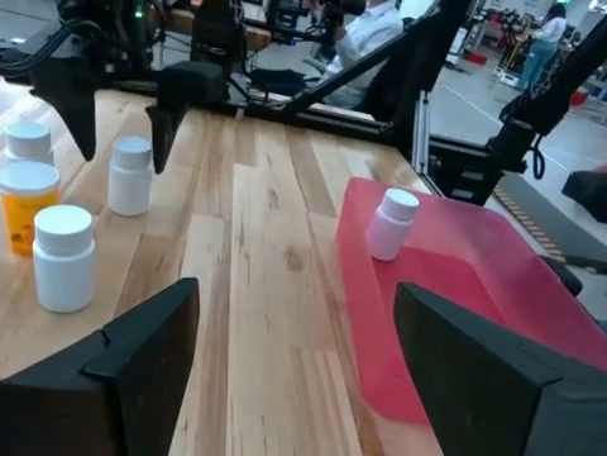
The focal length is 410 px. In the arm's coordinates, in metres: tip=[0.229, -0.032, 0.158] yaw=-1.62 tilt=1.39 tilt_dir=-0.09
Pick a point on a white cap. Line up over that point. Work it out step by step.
White cap: pixel (27, 176)
Spot straight below the gripper: below the picture
Error right in the picture: about -0.181 m
Error up in the picture: about 0.207 m
Picture right, in the arm's axes = (cos(yaw), sin(yaw)) = (cos(-1.62), sin(-1.62)) = (-0.049, -0.999)
Picture up, in the arm's axes = (-sin(yaw), cos(yaw)) = (0.999, -0.049)
Move = error right * picture right + error up * picture up = -0.181 * (-0.049, -0.999) + 0.207 * (0.999, -0.049) = (0.216, 0.171) m
Goal = tip + move = (0.229, -0.032) + (0.216, 0.171) = (0.445, 0.139) m
Length of the move = sqrt(0.216^2 + 0.171^2) = 0.275 m
Lined up already (within 0.02 m)? 0.275 >= 0.02, so no
